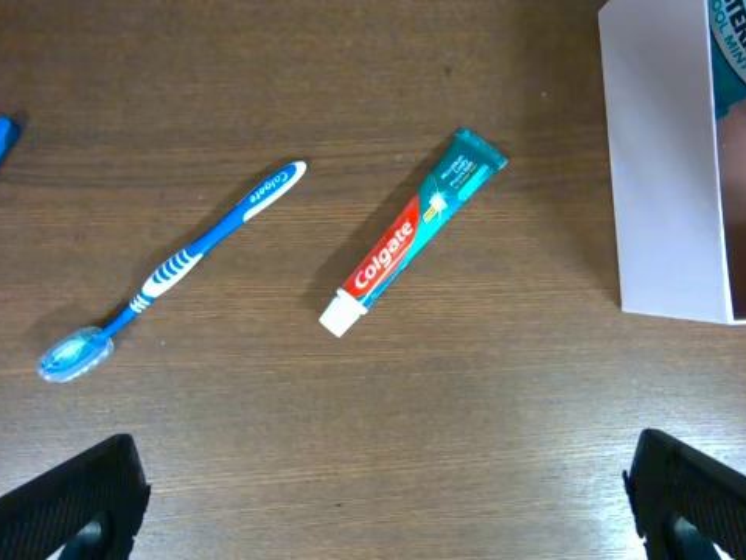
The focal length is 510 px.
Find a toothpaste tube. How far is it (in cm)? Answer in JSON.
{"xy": [471, 162], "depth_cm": 29.9}
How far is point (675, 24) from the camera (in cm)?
24.2
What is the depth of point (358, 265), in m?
0.305
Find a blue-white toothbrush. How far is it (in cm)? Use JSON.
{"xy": [84, 349], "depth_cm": 28.1}
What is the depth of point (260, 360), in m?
0.301
